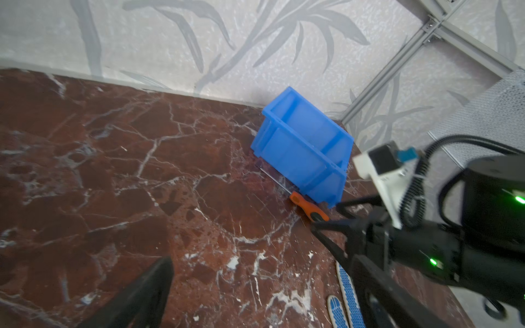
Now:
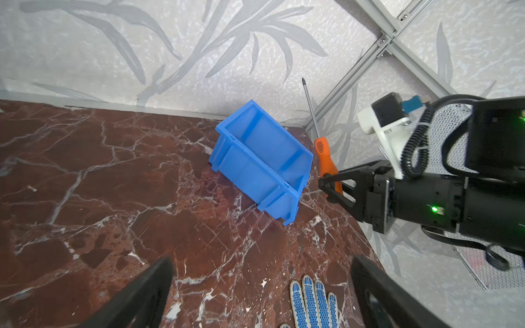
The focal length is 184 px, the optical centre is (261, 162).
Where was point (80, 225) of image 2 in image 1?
[158, 180]
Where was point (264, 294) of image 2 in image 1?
[311, 264]
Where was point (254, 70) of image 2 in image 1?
[297, 60]
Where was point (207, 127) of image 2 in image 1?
[252, 113]
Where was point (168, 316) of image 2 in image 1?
[228, 265]
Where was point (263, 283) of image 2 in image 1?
[310, 254]
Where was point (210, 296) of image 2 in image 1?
[263, 256]
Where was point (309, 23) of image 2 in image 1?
[353, 11]
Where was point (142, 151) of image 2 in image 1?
[201, 129]
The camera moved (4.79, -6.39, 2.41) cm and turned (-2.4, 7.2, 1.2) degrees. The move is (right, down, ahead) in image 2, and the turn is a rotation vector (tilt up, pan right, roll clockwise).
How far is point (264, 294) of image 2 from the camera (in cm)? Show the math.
Match in image 1: (311, 264)
Lens distortion: small, but non-square pixels can throw off triangulation
Depth by eye ≈ 34.1 cm
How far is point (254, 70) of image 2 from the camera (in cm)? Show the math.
Match in image 1: (297, 60)
Lens distortion: small, but non-square pixels can throw off triangulation
Depth by eye ≈ 49.3 cm
